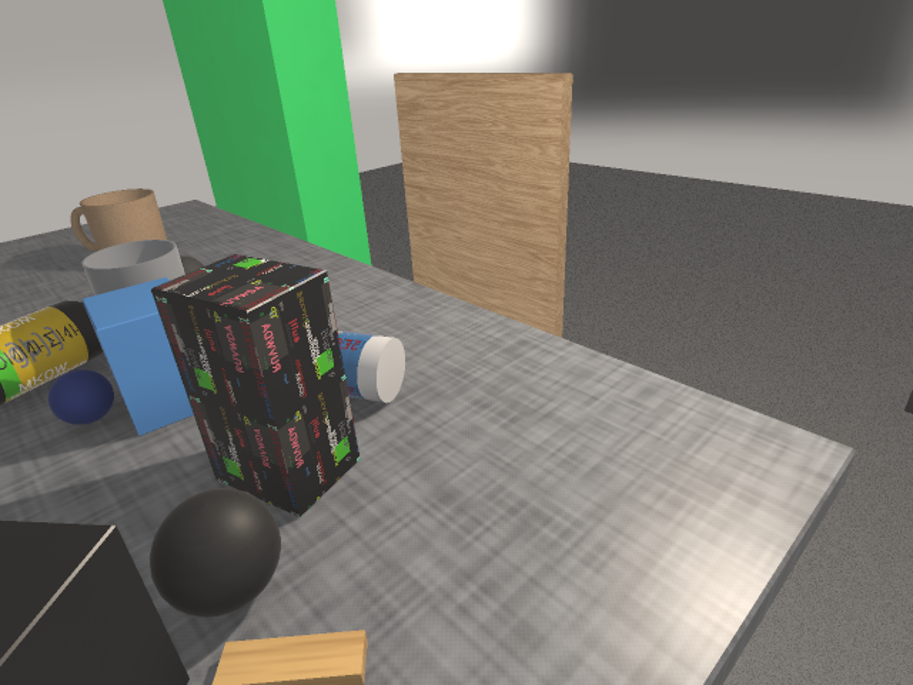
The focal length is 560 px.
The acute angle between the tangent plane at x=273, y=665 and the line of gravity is 90°.
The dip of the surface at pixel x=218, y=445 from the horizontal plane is 90°.
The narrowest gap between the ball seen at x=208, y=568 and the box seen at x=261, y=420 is 2 cm.
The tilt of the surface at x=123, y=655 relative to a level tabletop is 90°.
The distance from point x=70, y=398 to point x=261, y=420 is 19 cm.
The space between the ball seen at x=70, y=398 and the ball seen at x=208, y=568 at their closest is 17 cm.
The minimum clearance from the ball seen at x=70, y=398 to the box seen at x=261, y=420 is 12 cm.
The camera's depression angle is 29°.
